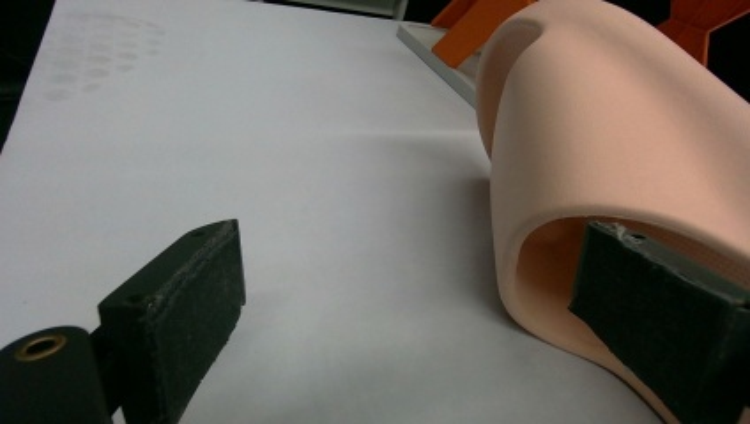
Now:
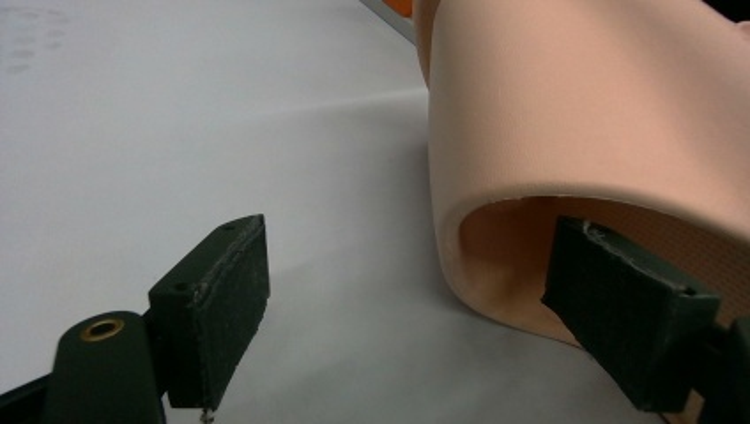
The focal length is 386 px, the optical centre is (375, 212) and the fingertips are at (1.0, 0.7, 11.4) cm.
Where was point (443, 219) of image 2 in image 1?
[513, 230]
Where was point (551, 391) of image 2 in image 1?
[577, 404]
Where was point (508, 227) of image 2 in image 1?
[563, 249]
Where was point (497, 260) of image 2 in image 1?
[548, 283]
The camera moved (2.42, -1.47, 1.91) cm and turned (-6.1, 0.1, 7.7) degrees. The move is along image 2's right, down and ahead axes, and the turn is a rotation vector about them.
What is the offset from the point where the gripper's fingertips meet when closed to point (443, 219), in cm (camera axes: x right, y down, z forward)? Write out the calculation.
Same point in image 1: (513, 230)
Lens distortion: small
Without the rotation = (513, 230) rotated by (6.1, -0.1, -7.7) degrees = (511, 170)
Parallax in x = 511 − 443 = 68 px
Pixels from centre = 511 − 375 = 136 px
Depth = (focal length × move right − pixels from centre × move ahead) / parallax = (386 × 2.42 − 136 × 1.91) / 68 = (934.12 − 259.76) / 68 = 674.36 / 68 = 9.9 cm
Right of the camera = (x − centre x) × depth / focal length = (443 − 375) × 9.9 / 386 = 1.7 cm
Down from the camera = (y − centre y) × depth / focal length = (219 − 212) × 9.9 / 386 = 0.2 cm
From the fingertips = (right, down, depth) − fingertips = (1.7, 0.2, 9.9) − (1.0, 0.7, 11.4) = (0.7, -0.5, -1.5) cm
Is that point where the fingertips would close? yes
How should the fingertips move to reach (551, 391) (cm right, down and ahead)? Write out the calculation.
Same point in image 1: (577, 404)
Lens distortion: small
Without the rotation = (577, 404) rotated by (6.1, -0.1, -7.7) degrees = (588, 328)
Parallax in y = 328 − 391 = -63 px
Pixels from centre = 328 − 212 = 116 px
Depth = (focal length × move down − pixels from centre × move ahead) / parallax = (386 × (-1.47) − 116 × 1.91) / (-63) = (-567.42 − 221.56) / (-63) = -788.98 / (-63) = 12.5 cm
Right of the camera = (x − centre x) × depth / focal length = (551 − 375) × 12.5 / 386 = 5.7 cm
Down from the camera = (y − centre y) × depth / focal length = (391 − 212) × 12.5 / 386 = 5.8 cm
From the fingertips = (right, down, depth) − fingertips = (5.7, 5.8, 12.5) − (1.0, 0.7, 11.4) = (4.7, 5.1, 1.1) cm
Is that point where the fingertips would close? no
